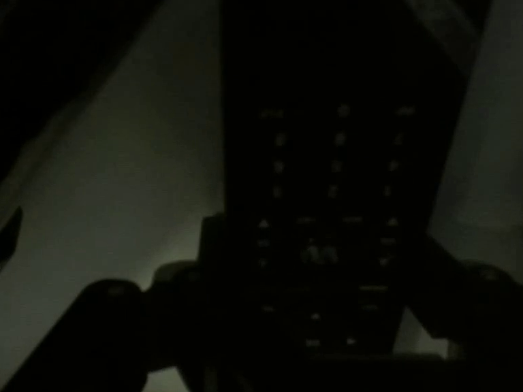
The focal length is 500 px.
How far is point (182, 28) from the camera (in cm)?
12.1
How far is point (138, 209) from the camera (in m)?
0.154
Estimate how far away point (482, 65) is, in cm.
12.2
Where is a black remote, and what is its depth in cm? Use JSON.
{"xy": [351, 37], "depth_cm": 10.9}
